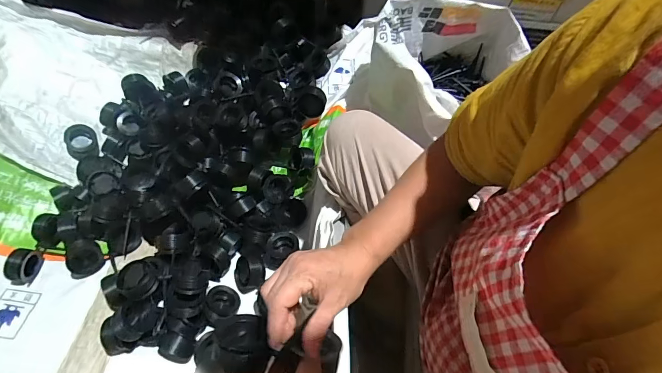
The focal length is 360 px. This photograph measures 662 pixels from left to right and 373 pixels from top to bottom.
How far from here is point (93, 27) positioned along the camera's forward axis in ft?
2.719

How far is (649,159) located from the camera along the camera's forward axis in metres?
0.186

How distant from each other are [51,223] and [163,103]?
1.066 feet

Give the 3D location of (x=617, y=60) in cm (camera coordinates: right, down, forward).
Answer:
(15.3, -6.7, 19.6)

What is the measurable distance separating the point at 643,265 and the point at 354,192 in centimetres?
37.0

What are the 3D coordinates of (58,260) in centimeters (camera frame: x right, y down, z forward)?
(-52.9, 14.3, 68.0)

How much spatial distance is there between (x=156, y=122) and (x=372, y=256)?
2.032 feet

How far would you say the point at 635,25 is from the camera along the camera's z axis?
7.60 inches

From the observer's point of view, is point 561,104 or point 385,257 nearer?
point 561,104

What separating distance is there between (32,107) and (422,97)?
2.579ft

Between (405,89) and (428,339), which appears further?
(405,89)

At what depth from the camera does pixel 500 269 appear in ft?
0.795

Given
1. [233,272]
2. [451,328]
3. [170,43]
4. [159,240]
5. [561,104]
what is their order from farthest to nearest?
[170,43]
[233,272]
[159,240]
[451,328]
[561,104]

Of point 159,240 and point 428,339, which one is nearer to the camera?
point 428,339

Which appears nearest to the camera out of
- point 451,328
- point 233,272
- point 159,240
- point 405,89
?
point 451,328

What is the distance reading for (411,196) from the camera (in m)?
0.388

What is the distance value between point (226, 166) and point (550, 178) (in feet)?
1.886

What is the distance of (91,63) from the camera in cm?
83.1

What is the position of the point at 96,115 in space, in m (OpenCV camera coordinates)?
(-0.542, -0.165, 0.814)

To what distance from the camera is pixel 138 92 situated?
31.08 inches

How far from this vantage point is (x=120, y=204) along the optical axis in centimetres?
67.4

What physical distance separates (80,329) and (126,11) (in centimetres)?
88.3

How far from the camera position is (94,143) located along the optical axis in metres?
0.779
